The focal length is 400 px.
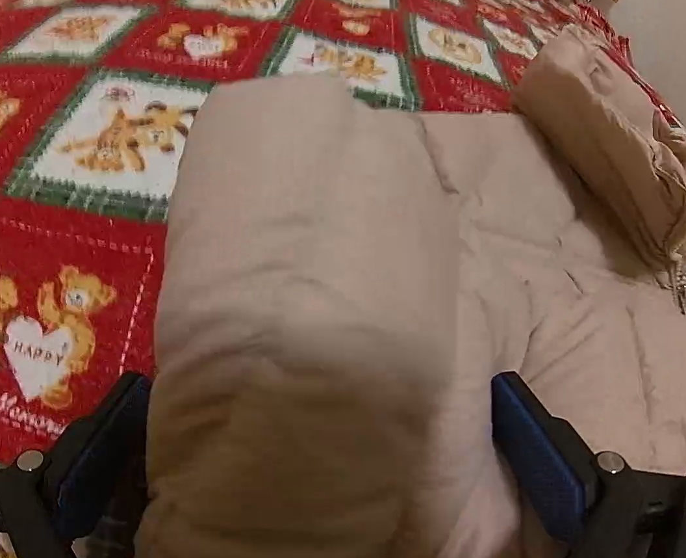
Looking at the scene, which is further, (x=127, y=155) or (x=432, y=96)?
(x=432, y=96)

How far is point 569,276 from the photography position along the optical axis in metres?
0.139

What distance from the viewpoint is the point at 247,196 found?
6.8 cm

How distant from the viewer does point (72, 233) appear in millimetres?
115

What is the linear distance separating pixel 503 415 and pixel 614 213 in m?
0.141

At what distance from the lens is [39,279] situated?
0.103 m

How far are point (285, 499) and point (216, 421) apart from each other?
0.73 inches

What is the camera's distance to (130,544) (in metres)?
0.074

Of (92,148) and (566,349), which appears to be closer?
(566,349)

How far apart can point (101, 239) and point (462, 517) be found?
0.437ft

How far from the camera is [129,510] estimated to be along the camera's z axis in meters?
0.079

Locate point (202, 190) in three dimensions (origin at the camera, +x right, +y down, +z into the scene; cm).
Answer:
(-2.6, -1.6, 6.9)

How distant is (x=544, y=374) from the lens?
0.107 meters

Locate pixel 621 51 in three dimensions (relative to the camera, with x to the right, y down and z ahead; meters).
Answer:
(1.013, -0.786, 0.999)

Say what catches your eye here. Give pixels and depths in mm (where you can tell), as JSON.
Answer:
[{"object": "beige puffer jacket", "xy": [607, 332]}, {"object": "red teddy-bear quilt", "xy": [22, 234], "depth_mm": 108}]

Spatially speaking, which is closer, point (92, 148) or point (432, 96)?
point (92, 148)

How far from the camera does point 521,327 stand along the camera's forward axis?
0.369 feet

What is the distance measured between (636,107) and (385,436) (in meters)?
0.275
